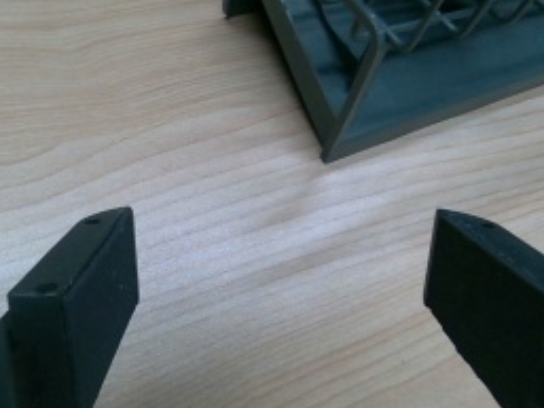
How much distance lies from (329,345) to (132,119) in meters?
0.11

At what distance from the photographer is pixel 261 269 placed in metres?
0.16

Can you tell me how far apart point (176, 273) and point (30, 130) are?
0.08 metres

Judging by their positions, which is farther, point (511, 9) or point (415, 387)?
point (511, 9)

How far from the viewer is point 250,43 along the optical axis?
213 millimetres

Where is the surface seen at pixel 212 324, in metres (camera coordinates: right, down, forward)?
(-0.019, 0.038, 0.143)

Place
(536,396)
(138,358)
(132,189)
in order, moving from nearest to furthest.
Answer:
(536,396)
(138,358)
(132,189)

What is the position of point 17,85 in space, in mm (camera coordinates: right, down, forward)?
(-99, -46, 171)

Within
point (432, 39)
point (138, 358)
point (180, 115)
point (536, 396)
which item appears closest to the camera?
point (536, 396)

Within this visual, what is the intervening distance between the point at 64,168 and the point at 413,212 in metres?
0.13

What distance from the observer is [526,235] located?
19.2cm

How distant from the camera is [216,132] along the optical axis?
18.2cm

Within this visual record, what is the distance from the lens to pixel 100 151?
0.542 feet

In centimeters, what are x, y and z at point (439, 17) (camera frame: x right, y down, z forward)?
(6.0, -6.8, 17.2)

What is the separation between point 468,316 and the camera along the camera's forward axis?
0.09 meters

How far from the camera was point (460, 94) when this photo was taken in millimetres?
206

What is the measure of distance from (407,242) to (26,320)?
14.2cm

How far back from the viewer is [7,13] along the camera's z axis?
7.42 inches

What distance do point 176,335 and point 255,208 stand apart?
0.05m

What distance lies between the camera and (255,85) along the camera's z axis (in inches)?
7.87

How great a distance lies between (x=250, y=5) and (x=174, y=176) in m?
0.10

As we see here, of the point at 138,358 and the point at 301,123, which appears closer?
the point at 138,358
